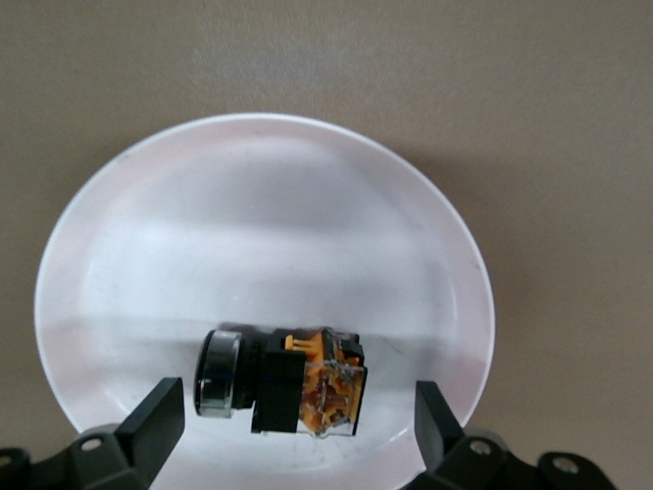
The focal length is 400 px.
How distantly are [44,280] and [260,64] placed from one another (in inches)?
4.62

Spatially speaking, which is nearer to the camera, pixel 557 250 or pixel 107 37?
pixel 107 37

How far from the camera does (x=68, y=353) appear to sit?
0.167 metres

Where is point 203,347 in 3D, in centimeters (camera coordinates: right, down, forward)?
(-5.1, 4.1, 16.0)

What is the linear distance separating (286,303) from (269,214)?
40mm

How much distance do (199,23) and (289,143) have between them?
0.182 feet

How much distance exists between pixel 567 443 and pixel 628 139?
0.495 feet

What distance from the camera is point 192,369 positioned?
181 mm

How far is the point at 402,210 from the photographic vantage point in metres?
0.158

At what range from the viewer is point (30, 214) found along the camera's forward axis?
165 millimetres

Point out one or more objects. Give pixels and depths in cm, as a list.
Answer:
- orange switch (281,383): 15.4 cm

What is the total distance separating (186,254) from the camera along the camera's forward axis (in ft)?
0.547

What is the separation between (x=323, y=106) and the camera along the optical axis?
0.508 ft

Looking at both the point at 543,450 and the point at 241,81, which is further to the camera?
the point at 543,450

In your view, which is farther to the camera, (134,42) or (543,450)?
(543,450)

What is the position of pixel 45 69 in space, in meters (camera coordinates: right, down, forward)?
(-0.108, -0.068, 0.150)

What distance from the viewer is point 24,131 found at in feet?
0.511

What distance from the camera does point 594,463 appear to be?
0.097 metres
